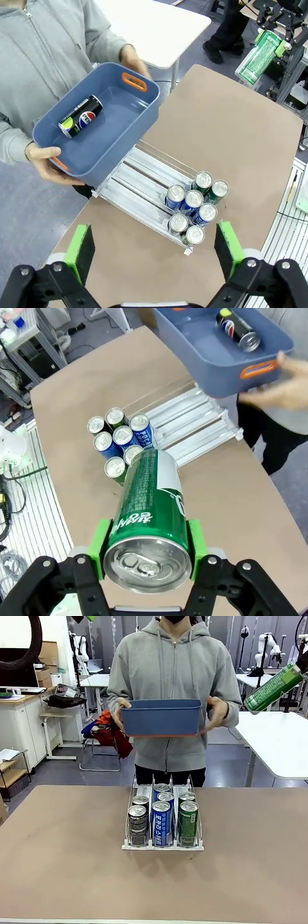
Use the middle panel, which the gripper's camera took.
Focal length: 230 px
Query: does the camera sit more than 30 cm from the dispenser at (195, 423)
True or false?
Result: true
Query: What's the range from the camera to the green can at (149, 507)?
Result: 12.5 cm
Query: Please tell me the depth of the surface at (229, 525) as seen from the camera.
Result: 57.6 cm
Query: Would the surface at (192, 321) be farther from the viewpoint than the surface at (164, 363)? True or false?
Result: false
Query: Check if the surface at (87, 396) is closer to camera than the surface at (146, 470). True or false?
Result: false
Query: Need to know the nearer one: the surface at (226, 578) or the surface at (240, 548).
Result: the surface at (226, 578)
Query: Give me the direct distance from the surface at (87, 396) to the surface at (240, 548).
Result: 72.3 cm
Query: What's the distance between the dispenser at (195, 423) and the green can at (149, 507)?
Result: 59.3 cm
